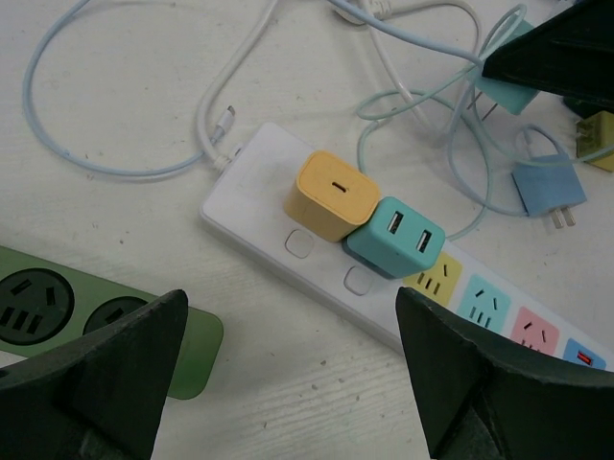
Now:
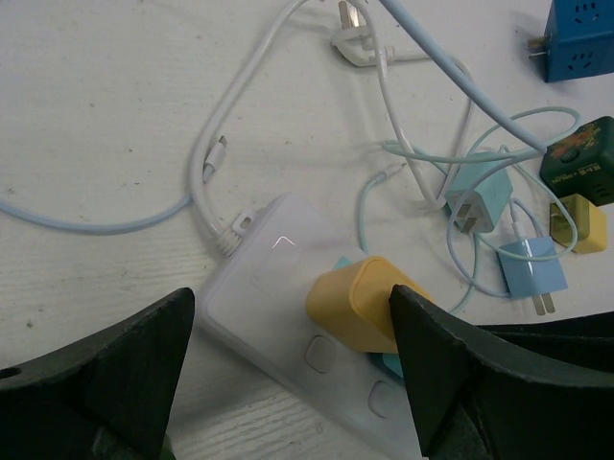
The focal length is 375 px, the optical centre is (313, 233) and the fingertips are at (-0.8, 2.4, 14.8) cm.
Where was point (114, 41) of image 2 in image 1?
[158, 39]
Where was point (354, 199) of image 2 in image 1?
[360, 139]
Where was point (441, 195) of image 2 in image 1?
[448, 126]
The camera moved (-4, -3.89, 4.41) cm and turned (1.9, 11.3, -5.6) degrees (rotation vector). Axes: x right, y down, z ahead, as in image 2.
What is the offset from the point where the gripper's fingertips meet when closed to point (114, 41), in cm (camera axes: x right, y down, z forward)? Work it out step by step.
In image 1: (158, 39)
Lens distortion: small
Corrected for the turn = (158, 39) rotated by (-1.9, -11.3, 5.6) degrees = (88, 16)
Disparity in x = 88 - 114 = -26 px
Pixels from centre = 88 - 313 = -225 px
Depth = (focal length × move right - pixels from centre × move ahead) / disparity = (375 × (-4) - (-225) × 4.41) / (-26) = (-1500 - (-992.25)) / (-26) = -507.75 / (-26) = 19.5 cm
Right of the camera ≈ -10.5 cm
Down from the camera ≈ -10.1 cm
Offset = (right, down, depth) - fingertips = (-10.5, -10.1, 19.5) - (-0.8, 2.4, 14.8) = (-9.7, -12.5, 4.7) cm
Between the fingers? no
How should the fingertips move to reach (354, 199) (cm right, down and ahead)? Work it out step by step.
In image 1: (360, 139)
Lens distortion: small
Corrected for the turn = (360, 139) rotated by (-1.9, -11.3, 5.6) degrees = (294, 154)
Disparity in x = 294 - 354 = -60 px
Pixels from centre = 294 - 313 = -19 px
Depth = (focal length × move right - pixels from centre × move ahead) / disparity = (375 × (-4) - (-19) × 4.41) / (-60) = (-1500 - (-83.79)) / (-60) = -1416.21 / (-60) = 23.6 cm
Right of the camera = (x - centre x) × depth / focal length = (354 - 313) × 23.6 / 375 = 2.6 cm
Down from the camera = (y - centre y) × depth / focal length = (199 - 233) × 23.6 / 375 = -2.1 cm
Offset = (right, down, depth) - fingertips = (2.6, -2.1, 23.6) - (-0.8, 2.4, 14.8) = (3.4, -4.5, 8.8) cm
Between the fingers? no
